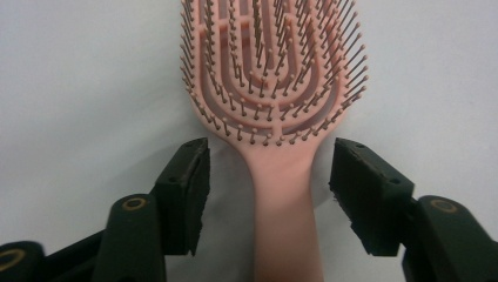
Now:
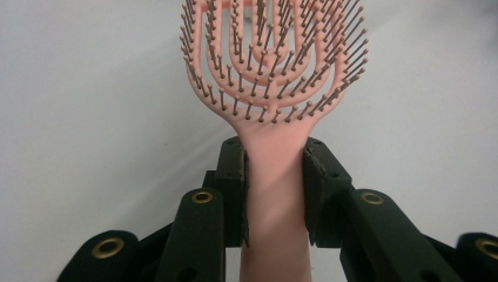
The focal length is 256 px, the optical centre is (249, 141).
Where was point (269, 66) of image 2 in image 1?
moved
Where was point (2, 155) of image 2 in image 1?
out of view
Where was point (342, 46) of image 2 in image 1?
moved
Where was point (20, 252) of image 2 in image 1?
[136, 87]
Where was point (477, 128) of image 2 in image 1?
out of view
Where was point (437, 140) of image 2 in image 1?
out of view
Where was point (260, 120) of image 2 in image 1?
moved
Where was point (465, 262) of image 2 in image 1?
on the gripper
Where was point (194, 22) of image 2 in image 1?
moved
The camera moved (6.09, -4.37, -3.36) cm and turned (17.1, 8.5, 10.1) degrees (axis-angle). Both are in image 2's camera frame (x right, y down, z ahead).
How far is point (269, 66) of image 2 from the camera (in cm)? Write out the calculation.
In image 1: it moved, so can't triangulate
Depth ≈ 9.0 cm
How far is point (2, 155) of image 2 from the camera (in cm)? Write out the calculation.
In image 1: out of view, so can't triangulate
Depth ≈ 17.3 cm
